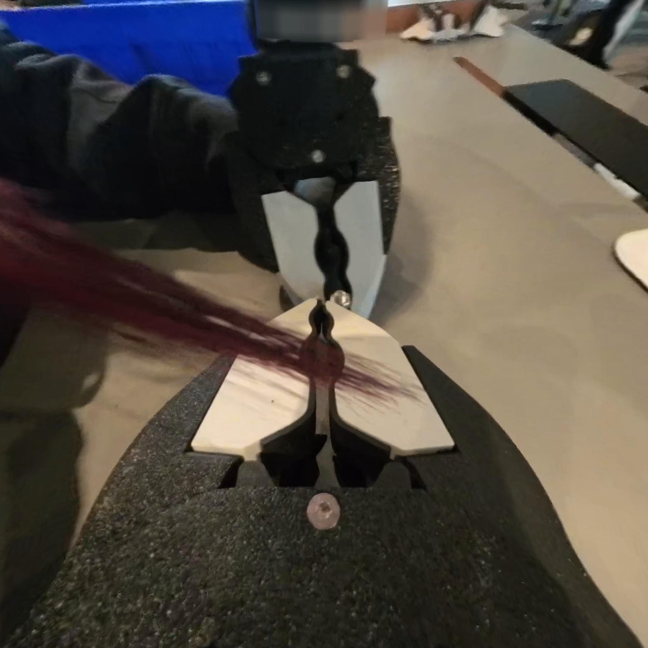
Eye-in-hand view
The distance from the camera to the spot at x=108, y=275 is 8.4 in.
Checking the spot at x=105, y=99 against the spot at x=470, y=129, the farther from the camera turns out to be the spot at x=470, y=129.
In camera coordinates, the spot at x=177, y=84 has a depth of 7.5 in.
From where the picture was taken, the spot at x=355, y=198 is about 6.0 in away.
